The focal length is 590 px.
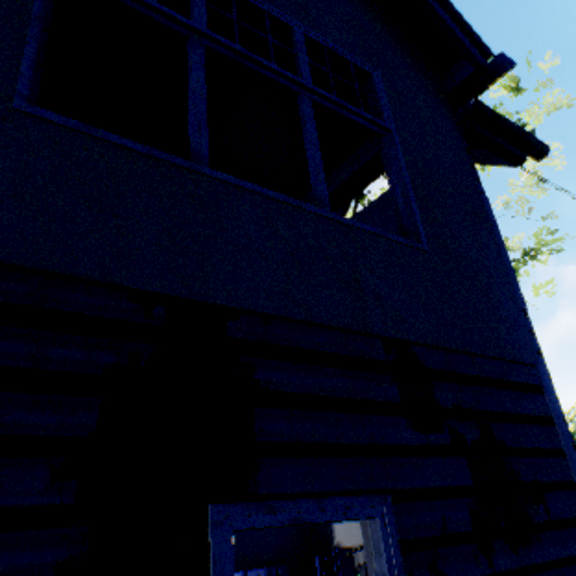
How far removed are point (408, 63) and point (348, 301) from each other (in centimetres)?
354

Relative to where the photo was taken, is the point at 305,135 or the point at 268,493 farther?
the point at 305,135

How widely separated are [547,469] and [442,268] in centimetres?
163

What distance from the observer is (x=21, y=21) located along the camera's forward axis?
3.16 metres

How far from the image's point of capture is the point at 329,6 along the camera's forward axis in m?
5.45

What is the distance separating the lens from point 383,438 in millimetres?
3329

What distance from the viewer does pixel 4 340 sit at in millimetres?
2438

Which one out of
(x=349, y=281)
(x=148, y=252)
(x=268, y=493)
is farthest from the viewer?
(x=349, y=281)

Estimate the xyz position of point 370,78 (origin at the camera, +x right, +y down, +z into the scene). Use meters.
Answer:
(0.80, -2.00, 5.37)

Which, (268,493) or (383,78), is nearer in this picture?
(268,493)

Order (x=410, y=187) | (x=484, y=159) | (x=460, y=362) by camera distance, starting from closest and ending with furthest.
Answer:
(x=460, y=362)
(x=410, y=187)
(x=484, y=159)

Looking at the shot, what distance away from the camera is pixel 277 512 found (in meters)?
2.75

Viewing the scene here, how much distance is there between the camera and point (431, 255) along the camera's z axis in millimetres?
4494

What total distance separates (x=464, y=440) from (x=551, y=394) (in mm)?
1336

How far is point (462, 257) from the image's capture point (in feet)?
15.7

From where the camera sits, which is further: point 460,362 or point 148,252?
point 460,362

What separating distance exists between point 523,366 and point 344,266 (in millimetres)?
1864

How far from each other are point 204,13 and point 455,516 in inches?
144

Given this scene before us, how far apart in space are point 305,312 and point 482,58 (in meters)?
4.26

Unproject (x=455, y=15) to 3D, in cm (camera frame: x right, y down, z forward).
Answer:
(183, -297, 593)

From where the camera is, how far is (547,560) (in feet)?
12.1

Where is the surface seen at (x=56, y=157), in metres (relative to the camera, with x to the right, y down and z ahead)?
(-1.04, -0.63, 2.92)

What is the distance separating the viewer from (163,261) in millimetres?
3007
